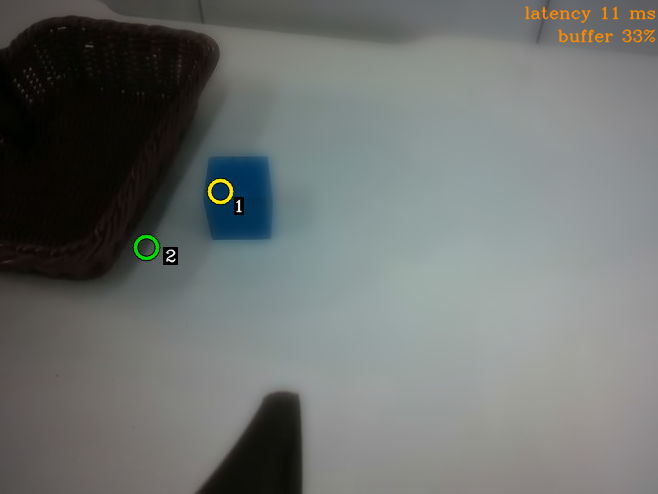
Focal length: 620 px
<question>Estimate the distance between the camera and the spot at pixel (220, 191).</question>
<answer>46.9 centimeters</answer>
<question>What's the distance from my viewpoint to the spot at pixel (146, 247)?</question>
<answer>49.2 centimeters</answer>
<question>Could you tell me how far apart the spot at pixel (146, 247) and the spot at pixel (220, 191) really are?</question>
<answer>7.8 centimeters</answer>
